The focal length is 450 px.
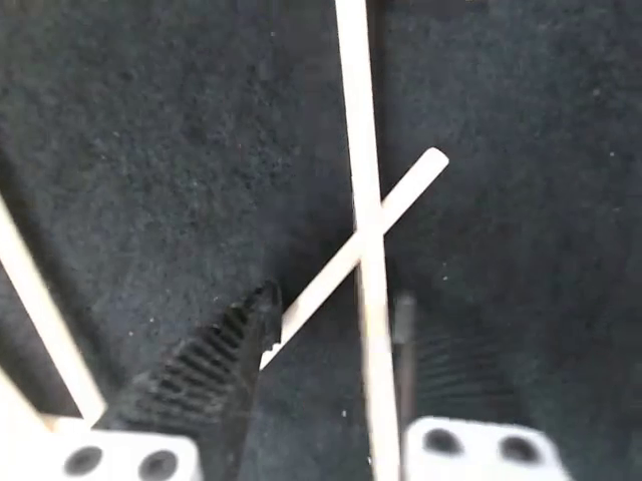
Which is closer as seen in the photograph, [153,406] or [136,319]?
[153,406]

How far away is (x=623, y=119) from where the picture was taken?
106 mm

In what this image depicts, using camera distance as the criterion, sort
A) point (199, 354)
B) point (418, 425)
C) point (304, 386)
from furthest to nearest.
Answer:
point (304, 386) → point (199, 354) → point (418, 425)

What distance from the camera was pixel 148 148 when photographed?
111 mm

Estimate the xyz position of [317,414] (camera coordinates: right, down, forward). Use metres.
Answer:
(0.001, 0.051, 0.130)

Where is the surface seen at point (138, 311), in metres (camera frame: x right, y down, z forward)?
(-0.047, 0.021, 0.122)

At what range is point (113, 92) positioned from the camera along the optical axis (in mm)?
108

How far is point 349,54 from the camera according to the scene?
0.10 metres

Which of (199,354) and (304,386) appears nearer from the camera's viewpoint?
(199,354)

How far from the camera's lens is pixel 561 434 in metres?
0.13

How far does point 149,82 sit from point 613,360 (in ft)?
0.45

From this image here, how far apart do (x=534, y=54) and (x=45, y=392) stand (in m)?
0.15

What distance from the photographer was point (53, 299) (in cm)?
12.2

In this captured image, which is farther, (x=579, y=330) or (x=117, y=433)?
(x=579, y=330)

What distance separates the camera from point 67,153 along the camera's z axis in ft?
0.37

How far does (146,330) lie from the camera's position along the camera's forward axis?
0.12 m

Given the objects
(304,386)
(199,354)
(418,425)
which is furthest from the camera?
(304,386)

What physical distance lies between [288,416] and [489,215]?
0.08 meters

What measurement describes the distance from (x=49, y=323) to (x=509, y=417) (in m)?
0.11

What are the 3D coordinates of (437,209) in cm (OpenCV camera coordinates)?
(3.1, -0.6, 11.3)

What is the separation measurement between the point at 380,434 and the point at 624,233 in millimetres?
82

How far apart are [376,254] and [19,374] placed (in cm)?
10.6

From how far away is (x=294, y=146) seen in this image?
0.11 meters
